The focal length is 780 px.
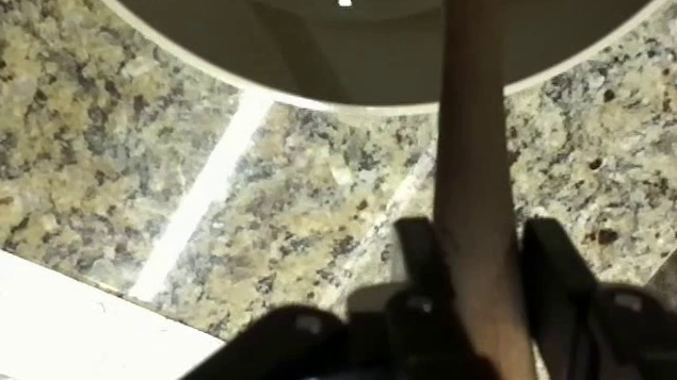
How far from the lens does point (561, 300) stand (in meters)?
0.137

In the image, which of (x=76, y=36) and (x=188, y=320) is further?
(x=188, y=320)

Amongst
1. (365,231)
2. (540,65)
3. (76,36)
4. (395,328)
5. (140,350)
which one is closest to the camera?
(395,328)

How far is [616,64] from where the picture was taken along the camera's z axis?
1.249 ft

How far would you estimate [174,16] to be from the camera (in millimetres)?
256

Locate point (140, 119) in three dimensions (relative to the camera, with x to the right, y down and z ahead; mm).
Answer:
(-91, -32, 361)

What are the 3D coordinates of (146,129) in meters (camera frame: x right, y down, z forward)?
(-0.089, -0.028, 0.363)

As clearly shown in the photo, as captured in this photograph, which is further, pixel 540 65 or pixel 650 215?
pixel 650 215

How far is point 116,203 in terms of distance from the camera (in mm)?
377

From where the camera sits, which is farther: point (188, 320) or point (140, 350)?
point (140, 350)

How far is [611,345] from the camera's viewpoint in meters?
0.114

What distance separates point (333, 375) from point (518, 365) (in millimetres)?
49

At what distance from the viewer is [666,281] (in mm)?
427

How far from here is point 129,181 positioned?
373mm

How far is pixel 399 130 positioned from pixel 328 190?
0.150 ft

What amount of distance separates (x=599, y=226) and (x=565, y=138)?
0.188 ft

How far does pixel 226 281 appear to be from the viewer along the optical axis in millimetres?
403

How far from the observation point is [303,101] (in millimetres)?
253

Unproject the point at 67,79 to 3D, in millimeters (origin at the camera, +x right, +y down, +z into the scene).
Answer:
(-120, -49, 349)

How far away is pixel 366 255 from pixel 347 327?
0.924 ft

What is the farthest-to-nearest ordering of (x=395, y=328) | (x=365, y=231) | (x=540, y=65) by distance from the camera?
(x=365, y=231), (x=540, y=65), (x=395, y=328)

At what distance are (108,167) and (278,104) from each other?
0.085 meters

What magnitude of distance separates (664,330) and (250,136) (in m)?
0.272
